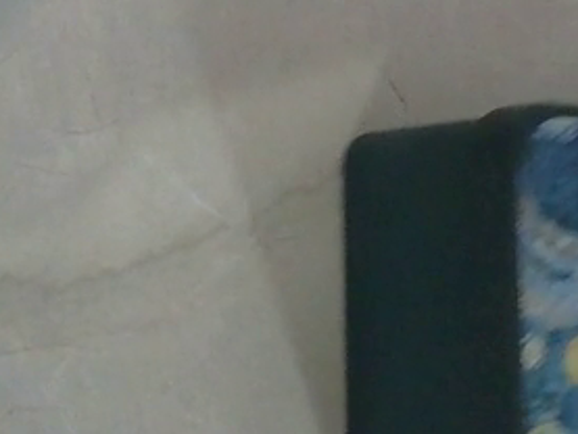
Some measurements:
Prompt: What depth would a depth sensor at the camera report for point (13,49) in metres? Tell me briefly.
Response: Maybe 0.206 m.

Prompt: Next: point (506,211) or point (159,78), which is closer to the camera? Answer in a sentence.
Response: Point (506,211) is the nearer one.

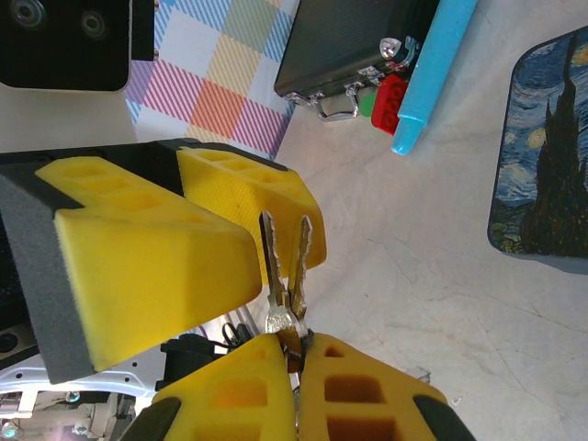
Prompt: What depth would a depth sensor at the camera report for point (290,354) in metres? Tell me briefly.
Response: Maybe 0.080 m.

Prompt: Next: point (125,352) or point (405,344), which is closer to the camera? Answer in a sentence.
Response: Point (125,352) is the nearer one.

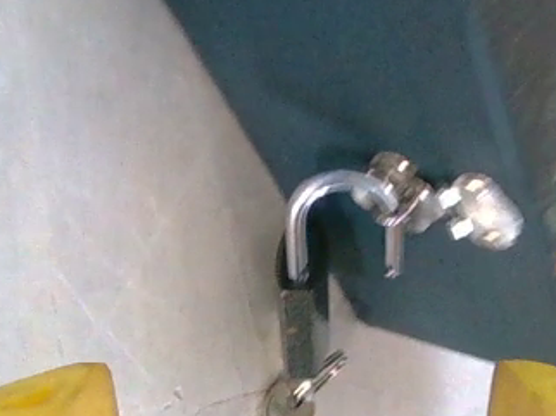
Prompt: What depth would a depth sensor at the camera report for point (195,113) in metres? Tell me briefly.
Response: Maybe 0.160 m.

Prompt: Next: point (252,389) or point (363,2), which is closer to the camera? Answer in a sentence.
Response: Point (363,2) is the nearer one.

